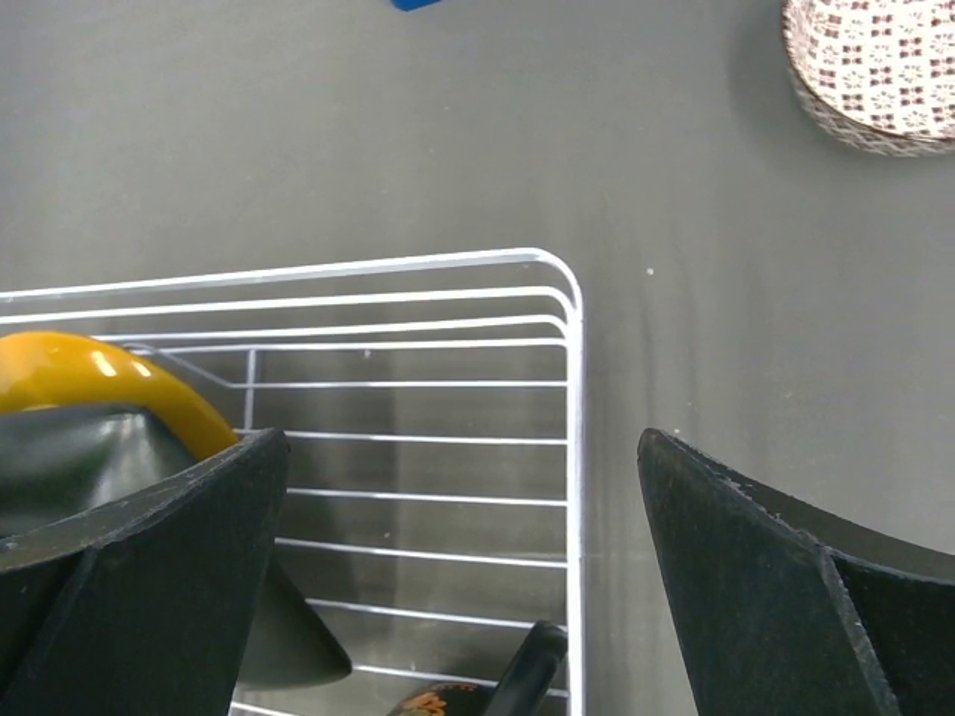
**Question:** In this shot, which object is farther from the gripper's fingertips, the dark mug seen at (518, 694) or the dish rack seen at (420, 379)?
**Answer:** The dish rack

**Question:** Toward the dark mug seen at (518, 694) in the image: is the yellow dish seen at (48, 369) moved up or down?
**Answer:** Down

**Question:** In the picture, would the dish rack seen at (420, 379) be moved right or left to get to the yellow dish seen at (48, 369)?
**Answer:** Left

